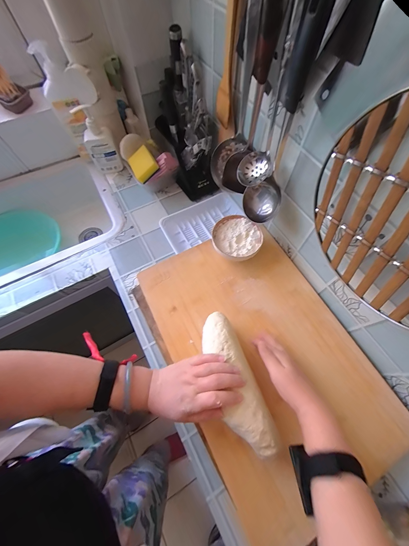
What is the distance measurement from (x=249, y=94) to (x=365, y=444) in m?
0.639

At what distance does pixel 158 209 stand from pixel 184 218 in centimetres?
11.0

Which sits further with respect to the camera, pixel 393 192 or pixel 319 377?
pixel 319 377

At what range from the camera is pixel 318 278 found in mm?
490

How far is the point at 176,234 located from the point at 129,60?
51.8 cm

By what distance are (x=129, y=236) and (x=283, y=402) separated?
1.833ft

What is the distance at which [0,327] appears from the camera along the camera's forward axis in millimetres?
592

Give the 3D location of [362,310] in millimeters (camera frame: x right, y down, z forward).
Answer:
(306, 72, 415)

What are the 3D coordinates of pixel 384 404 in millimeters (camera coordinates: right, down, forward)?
(344, 250, 414)

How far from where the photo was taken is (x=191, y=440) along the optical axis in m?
0.459

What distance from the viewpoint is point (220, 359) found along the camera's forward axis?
341mm

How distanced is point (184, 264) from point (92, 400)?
30.6 centimetres

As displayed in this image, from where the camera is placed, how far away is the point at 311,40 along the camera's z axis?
0.225 meters

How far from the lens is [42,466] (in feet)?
1.233

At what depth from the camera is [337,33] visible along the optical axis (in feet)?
0.763

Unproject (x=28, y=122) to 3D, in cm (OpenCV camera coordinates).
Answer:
(-52.4, -45.0, 67.0)

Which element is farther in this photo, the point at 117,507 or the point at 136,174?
the point at 136,174

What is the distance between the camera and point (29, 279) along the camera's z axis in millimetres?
608

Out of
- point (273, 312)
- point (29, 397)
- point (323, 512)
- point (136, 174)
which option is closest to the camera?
point (323, 512)

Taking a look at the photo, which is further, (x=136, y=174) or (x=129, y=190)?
(x=129, y=190)

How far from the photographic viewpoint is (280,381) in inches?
13.45

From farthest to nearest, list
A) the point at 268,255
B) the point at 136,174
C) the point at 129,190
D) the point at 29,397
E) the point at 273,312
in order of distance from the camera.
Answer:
the point at 129,190, the point at 136,174, the point at 268,255, the point at 273,312, the point at 29,397

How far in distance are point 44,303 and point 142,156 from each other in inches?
18.65
